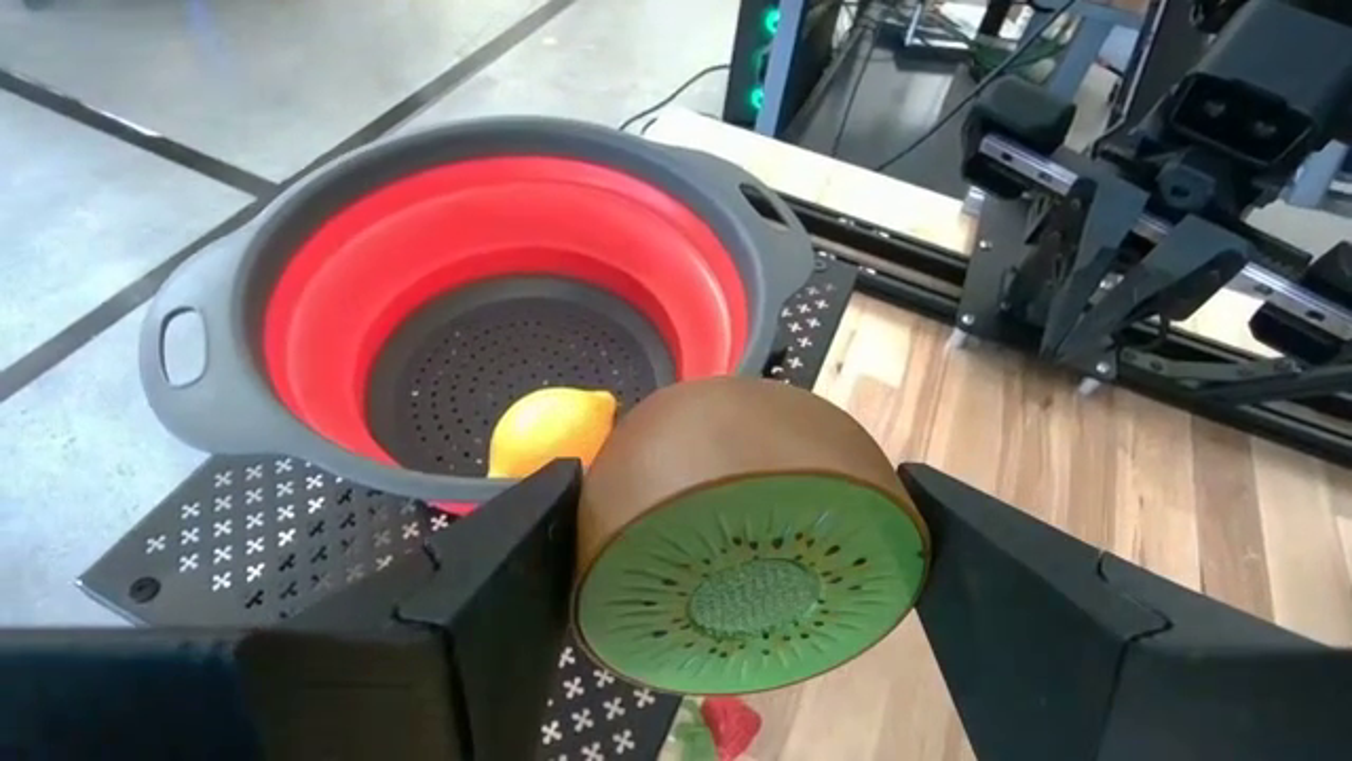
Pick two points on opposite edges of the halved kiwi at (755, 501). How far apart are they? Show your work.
Physical size ~ 4.6 cm
Endpoints: (745, 692), (762, 382)
Apparent size = sqrt((762 - 745)**2 + (692 - 382)**2) = 310 px
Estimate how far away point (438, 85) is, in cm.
228.7
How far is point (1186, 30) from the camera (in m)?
0.479
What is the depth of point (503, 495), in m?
0.091
